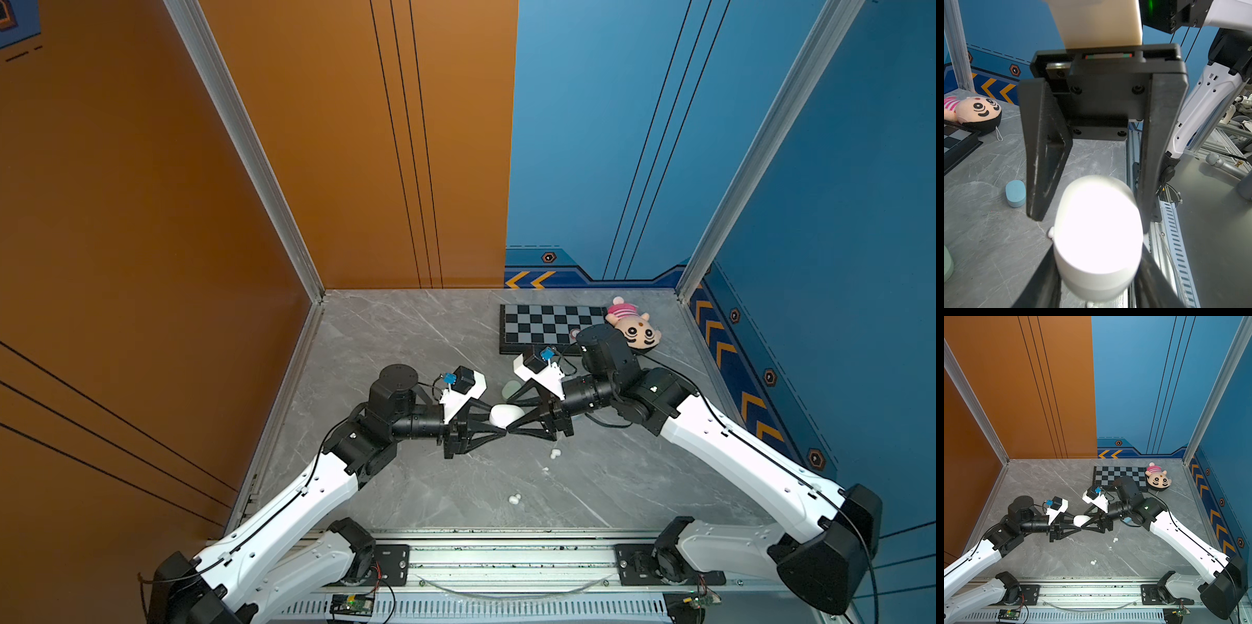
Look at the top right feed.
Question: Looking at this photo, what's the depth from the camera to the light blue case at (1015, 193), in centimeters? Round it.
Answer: 38 centimeters.

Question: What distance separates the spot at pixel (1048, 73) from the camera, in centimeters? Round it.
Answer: 12 centimeters.

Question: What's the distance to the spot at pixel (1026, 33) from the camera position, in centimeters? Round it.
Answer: 61 centimeters.

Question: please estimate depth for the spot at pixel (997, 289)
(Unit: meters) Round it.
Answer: 0.28 meters.

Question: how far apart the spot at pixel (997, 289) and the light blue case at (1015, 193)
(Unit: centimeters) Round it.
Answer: 16 centimeters.

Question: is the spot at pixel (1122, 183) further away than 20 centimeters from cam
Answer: No.

